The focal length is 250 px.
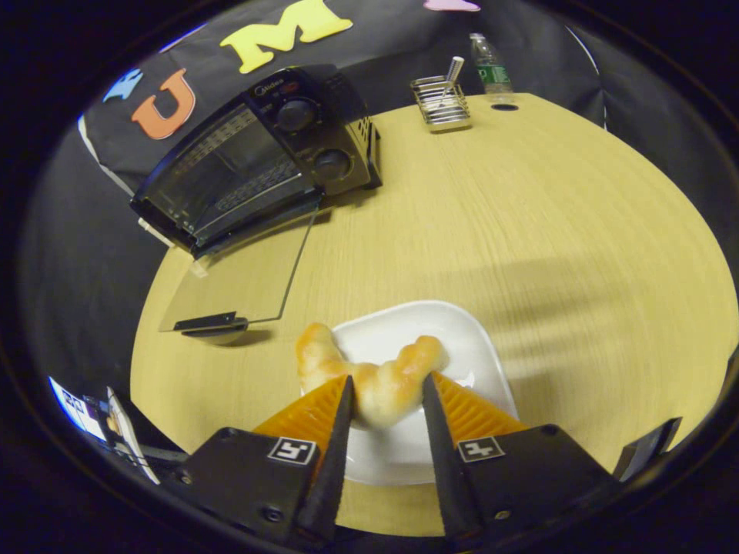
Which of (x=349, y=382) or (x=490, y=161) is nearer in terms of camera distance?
(x=349, y=382)

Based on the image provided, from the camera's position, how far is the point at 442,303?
0.15m

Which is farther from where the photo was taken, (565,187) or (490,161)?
(490,161)

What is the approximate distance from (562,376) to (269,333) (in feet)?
0.76

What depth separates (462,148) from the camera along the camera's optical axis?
252mm

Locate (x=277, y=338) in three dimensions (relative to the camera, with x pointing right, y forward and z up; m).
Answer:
(-0.082, 0.203, -0.061)

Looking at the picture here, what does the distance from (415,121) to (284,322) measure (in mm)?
417

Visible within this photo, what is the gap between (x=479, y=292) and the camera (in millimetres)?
152

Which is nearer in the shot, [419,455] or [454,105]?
[419,455]

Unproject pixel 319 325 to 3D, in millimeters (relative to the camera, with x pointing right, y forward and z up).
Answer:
(-36, 170, -39)

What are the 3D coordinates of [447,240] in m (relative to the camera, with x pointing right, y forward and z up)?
(0.061, 0.186, 0.033)

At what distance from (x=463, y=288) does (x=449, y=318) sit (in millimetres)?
26

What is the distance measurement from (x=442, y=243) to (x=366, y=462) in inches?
7.42

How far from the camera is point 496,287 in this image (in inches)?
5.83

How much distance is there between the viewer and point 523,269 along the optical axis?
14.6 cm

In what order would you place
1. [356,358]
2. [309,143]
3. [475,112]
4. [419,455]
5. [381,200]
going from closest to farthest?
[419,455] → [356,358] → [309,143] → [381,200] → [475,112]

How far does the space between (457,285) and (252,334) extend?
19.5 cm

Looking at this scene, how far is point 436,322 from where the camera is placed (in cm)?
15.2

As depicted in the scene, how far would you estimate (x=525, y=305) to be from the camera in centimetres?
13.3

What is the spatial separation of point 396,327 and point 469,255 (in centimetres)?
7.9

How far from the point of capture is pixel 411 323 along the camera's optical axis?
158 mm

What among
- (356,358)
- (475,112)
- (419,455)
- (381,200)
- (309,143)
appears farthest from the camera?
(475,112)

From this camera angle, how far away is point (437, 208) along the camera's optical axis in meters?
0.21
